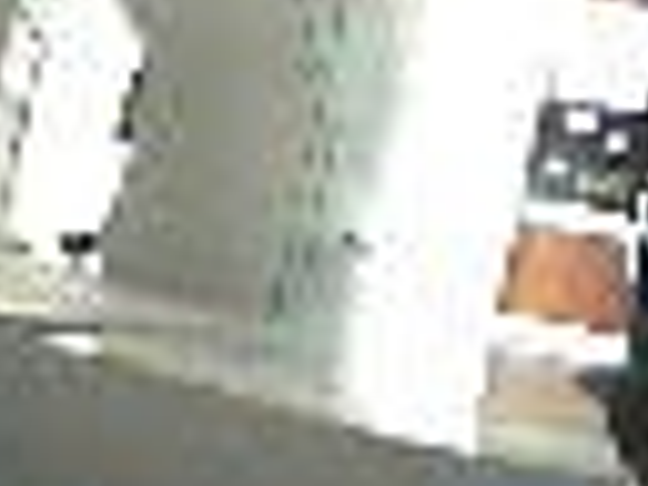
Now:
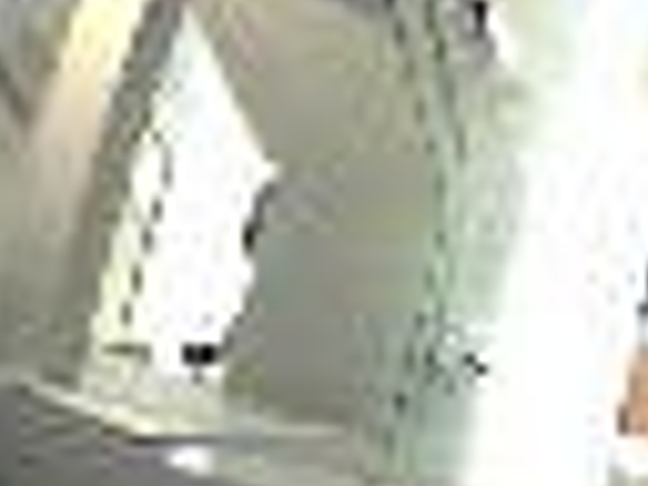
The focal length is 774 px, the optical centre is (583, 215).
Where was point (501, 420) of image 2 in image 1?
[383, 297]
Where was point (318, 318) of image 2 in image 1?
[197, 204]
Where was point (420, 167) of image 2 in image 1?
[298, 46]
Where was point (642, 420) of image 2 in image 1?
[523, 298]
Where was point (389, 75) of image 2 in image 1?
out of view
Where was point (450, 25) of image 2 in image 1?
out of view
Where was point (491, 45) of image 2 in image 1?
out of view
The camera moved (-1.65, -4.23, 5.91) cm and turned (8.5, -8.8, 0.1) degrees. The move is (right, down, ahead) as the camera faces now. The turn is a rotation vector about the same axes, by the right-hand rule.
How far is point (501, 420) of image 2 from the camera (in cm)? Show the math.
Same point in image 1: (383, 297)
Lens distortion: small
Corrected for the turn = (383, 297) rotated by (-8.5, 8.8, -0.1) degrees = (503, 412)
Shift in y = 412 − 420 = -8 px, too small to triangulate
Depth ≈ 512.5 cm
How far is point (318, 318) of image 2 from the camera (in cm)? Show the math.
Same point in image 1: (197, 204)
Lens distortion: too large to triangulate
Depth ≈ 415.6 cm
